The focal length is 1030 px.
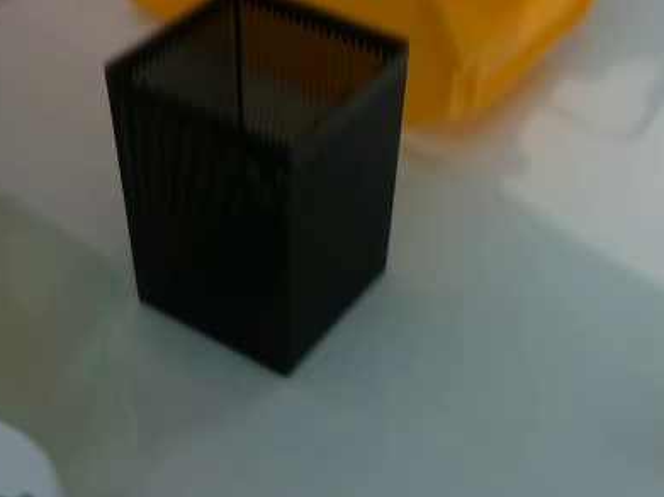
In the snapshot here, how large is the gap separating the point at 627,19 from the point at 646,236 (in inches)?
7.99

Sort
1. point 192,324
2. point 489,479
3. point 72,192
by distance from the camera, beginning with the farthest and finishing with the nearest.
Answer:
point 72,192 > point 192,324 > point 489,479

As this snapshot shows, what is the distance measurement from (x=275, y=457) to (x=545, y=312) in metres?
0.14

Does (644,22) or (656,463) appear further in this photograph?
(644,22)

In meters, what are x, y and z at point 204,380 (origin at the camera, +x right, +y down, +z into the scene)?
(-0.052, 0.054, 0.420)

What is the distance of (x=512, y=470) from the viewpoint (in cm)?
38.9

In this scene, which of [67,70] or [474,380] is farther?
[67,70]

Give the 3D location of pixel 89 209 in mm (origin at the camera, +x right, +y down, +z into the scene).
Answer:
(-114, -18, 492)

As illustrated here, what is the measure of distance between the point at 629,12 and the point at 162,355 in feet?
1.23

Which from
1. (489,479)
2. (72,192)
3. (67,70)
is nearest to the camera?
(489,479)

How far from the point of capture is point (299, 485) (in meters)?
0.38

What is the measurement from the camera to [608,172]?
1.688 ft

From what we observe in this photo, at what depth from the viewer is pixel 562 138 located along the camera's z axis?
1.750 feet

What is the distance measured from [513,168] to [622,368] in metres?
0.13

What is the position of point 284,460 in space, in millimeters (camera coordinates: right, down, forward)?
(-18, 81, 391)

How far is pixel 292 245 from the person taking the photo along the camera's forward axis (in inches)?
14.91

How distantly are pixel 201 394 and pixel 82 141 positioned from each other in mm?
170

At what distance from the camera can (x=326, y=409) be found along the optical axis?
0.41m

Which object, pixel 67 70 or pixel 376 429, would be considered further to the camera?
pixel 67 70

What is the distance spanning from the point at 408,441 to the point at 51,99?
10.81 inches

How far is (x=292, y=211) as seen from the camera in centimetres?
36.8

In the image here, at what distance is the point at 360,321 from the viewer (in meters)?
0.45

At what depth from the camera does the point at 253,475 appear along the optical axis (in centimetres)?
38.5
